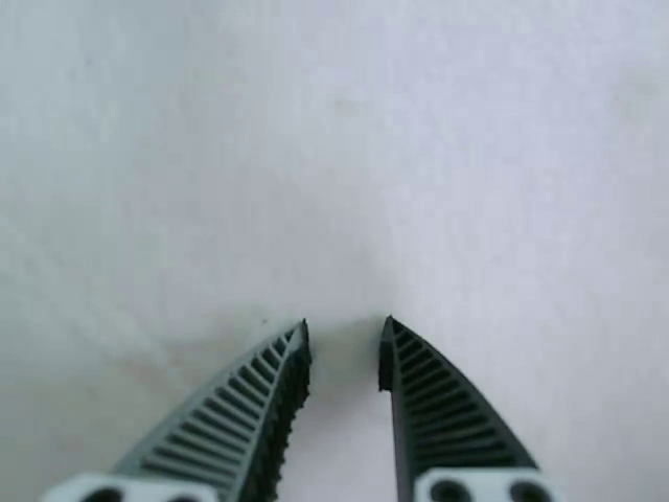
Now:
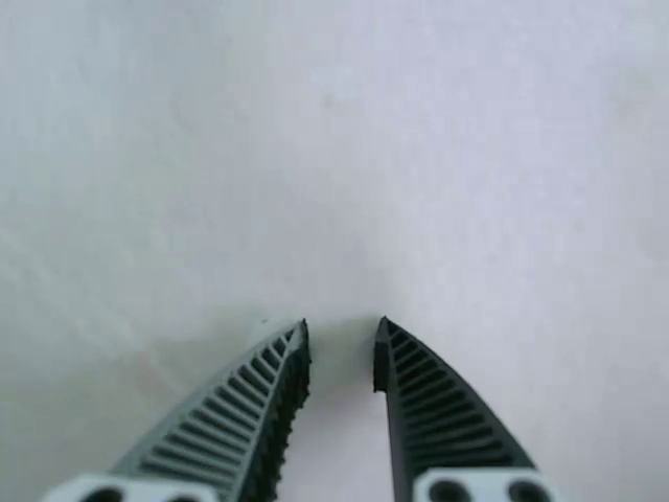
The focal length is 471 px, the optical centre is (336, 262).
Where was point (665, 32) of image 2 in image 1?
out of view
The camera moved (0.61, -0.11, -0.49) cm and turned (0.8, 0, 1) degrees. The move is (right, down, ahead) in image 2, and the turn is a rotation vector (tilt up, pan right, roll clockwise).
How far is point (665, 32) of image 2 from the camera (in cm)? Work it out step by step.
In image 1: out of view, so can't triangulate
Depth by eye ≈ 14.7 cm
